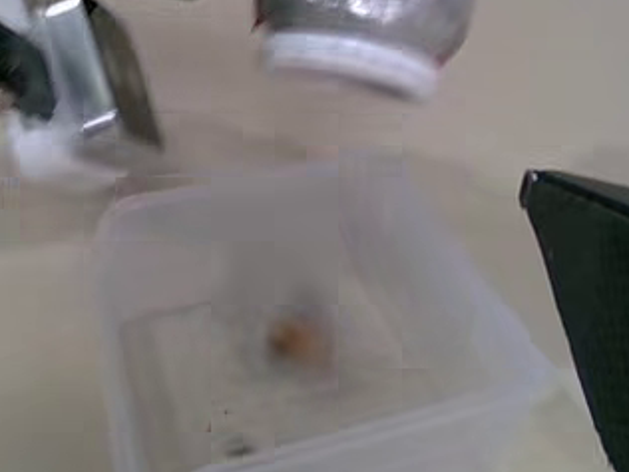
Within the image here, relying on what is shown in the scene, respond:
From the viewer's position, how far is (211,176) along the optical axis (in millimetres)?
306

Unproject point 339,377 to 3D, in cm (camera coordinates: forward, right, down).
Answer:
(24.3, 0.7, 4.1)

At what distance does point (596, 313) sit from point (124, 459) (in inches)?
6.02

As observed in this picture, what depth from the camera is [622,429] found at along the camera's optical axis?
88 mm

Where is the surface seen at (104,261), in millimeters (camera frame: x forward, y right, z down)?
(270, -73, 9)

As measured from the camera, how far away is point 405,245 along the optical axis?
0.921 ft

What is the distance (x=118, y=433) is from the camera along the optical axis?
0.22m

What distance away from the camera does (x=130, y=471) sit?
20.9cm

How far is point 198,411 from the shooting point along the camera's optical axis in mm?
228

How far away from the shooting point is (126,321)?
0.826ft

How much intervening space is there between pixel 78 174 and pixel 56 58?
0.090 ft

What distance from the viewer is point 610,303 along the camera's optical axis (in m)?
0.09

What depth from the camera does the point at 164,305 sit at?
258 millimetres

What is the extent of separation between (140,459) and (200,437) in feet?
0.06

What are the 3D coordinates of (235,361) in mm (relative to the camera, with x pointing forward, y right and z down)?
(245, -24, 38)

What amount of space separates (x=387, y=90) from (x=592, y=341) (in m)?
0.09
